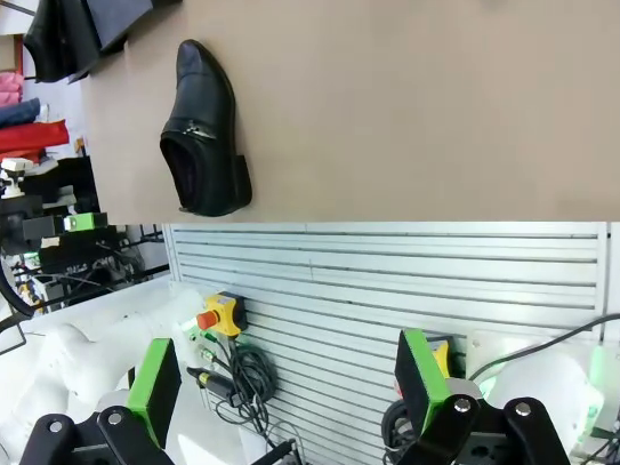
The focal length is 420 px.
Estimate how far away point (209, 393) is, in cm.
111.9
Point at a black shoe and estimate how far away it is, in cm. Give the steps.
Location: (198, 136)
Opposite edges: (161, 135), (234, 122)
Size in the image = √((234 − 161)² + (135 − 122)²) = 74 px
Physical size ≈ 10.4 cm
Distance from the camera = focal length × physical size / size in the image = 420 × 10.4 / 74 = 59.0 cm
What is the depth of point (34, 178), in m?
1.802
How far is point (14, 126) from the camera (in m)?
1.730
